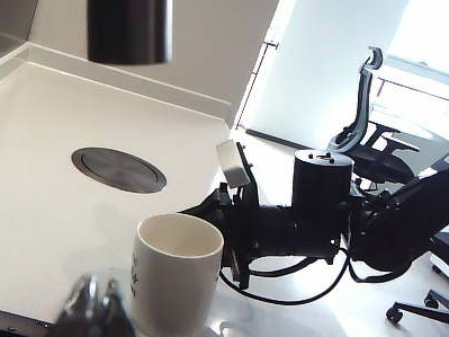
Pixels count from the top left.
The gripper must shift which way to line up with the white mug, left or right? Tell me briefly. I'd say right.
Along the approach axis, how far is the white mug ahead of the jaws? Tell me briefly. 0.318 m ahead.
